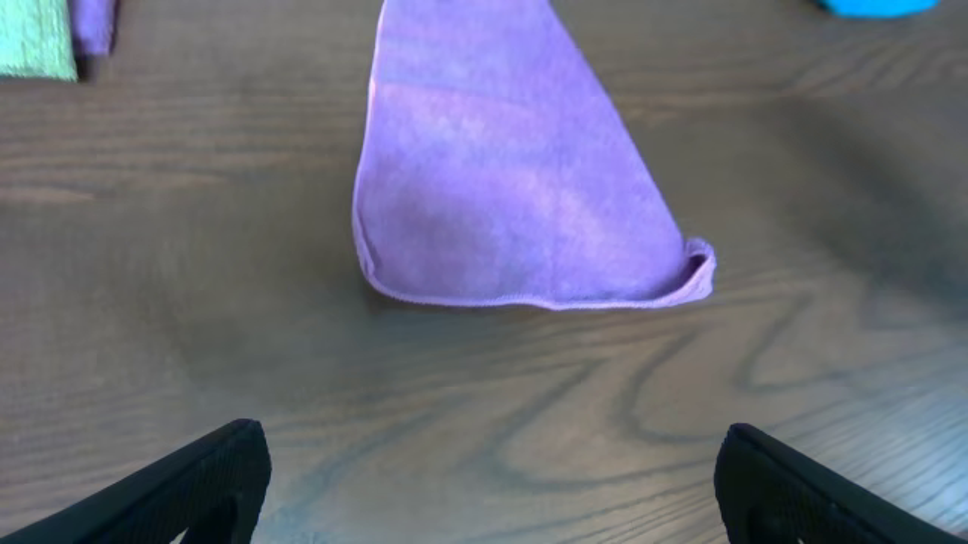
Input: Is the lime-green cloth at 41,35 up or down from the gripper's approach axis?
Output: up
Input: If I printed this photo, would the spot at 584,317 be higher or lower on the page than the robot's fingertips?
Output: higher
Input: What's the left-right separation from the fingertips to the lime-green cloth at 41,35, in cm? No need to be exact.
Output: left 27
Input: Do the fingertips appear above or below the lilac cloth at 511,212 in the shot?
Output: below
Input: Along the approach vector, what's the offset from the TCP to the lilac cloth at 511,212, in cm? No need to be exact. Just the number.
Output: 26
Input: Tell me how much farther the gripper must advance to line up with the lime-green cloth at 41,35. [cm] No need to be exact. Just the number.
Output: 25
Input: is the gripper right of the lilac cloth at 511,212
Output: no
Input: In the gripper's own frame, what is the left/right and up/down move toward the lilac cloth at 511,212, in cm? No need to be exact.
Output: right 2, down 4
